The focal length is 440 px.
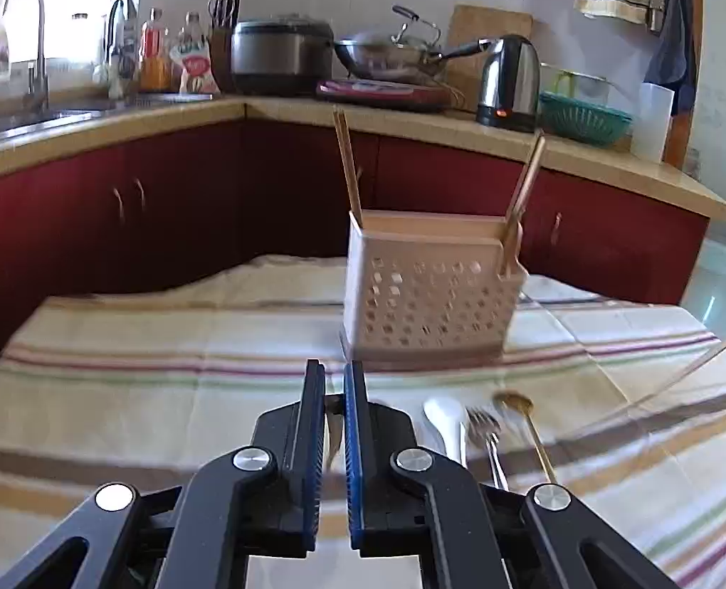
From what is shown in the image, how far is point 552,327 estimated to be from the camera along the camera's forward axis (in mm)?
539

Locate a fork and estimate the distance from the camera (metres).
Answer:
(485, 427), 0.379 metres

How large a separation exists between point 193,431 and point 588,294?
2.037 ft

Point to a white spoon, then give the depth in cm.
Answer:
[442, 423], 36.1 cm

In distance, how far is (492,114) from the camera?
0.908 m

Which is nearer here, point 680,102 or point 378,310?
point 378,310

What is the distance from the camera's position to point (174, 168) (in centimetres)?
80.5

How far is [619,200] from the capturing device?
2.432 ft

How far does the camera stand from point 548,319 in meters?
0.557

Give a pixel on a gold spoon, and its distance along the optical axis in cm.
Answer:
(515,401), 41.2 cm

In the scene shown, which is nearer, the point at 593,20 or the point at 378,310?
the point at 378,310

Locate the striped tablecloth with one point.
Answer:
[163, 377]

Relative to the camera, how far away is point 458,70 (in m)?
1.180

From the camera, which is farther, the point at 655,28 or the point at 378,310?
the point at 655,28

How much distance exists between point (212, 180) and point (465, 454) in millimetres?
830

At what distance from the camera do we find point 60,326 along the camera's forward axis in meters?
0.420

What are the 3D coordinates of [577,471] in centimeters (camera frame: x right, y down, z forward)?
(19.1, 15.9, 33.3)

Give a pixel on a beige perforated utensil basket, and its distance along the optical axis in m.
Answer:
(431, 299), 0.411 m

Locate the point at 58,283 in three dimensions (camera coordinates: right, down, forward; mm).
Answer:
(-511, -11, 608)

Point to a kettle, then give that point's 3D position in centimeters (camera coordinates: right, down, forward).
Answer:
(509, 82), at (33.4, -46.4, 85.3)

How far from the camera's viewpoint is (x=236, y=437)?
1.113 ft

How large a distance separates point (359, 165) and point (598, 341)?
0.624 m

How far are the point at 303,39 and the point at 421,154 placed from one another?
0.500 metres
